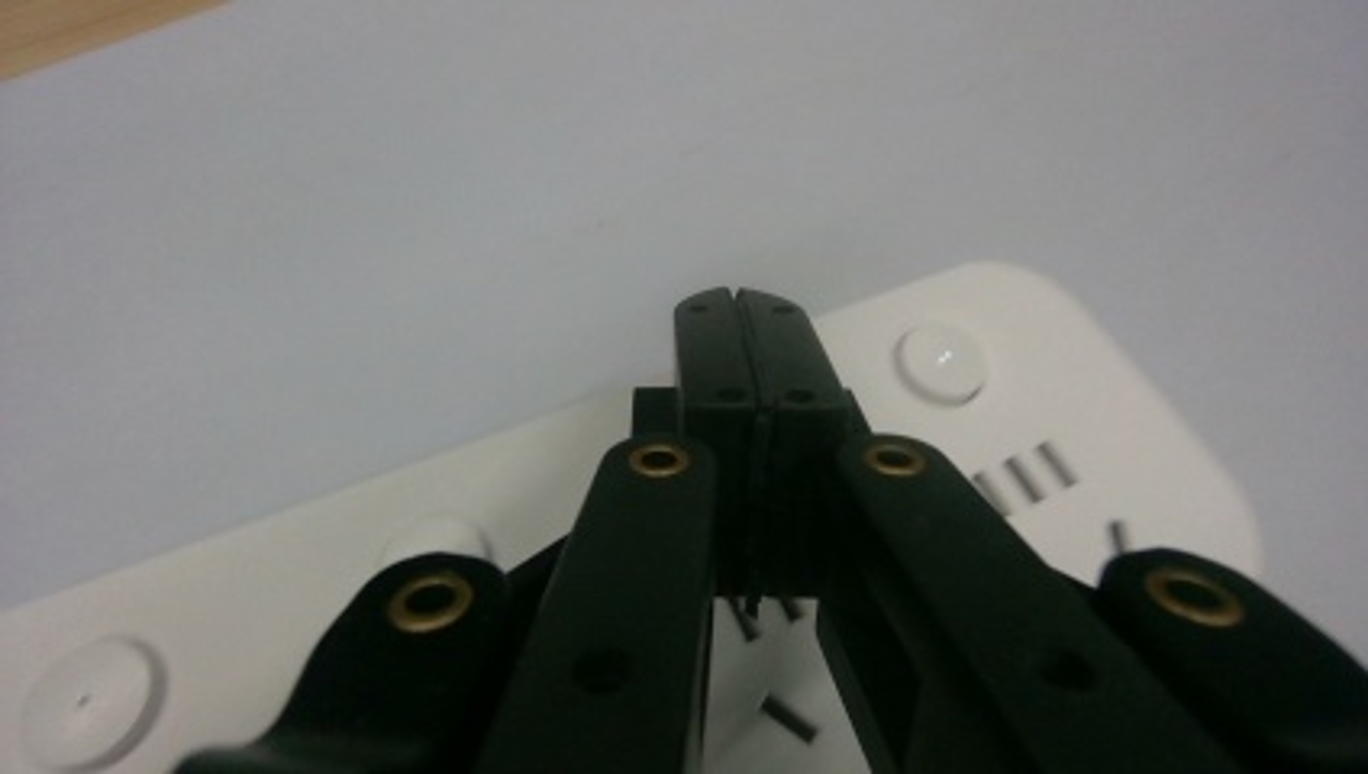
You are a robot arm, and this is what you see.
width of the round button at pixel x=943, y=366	1.5 cm.
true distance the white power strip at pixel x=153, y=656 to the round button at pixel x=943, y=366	12.0 cm.
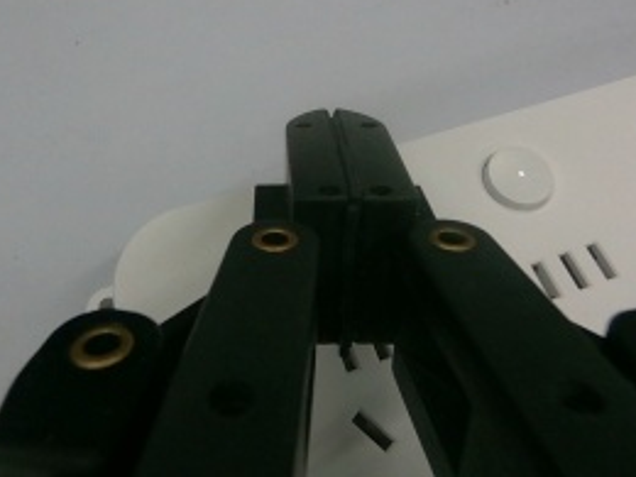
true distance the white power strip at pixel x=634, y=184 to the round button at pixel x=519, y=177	2.6 cm.
